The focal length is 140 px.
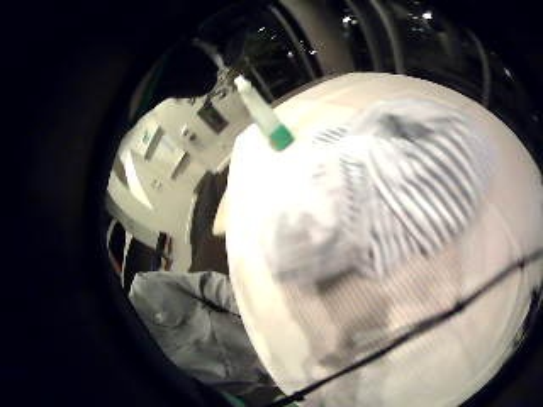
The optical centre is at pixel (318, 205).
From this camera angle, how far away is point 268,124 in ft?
0.832
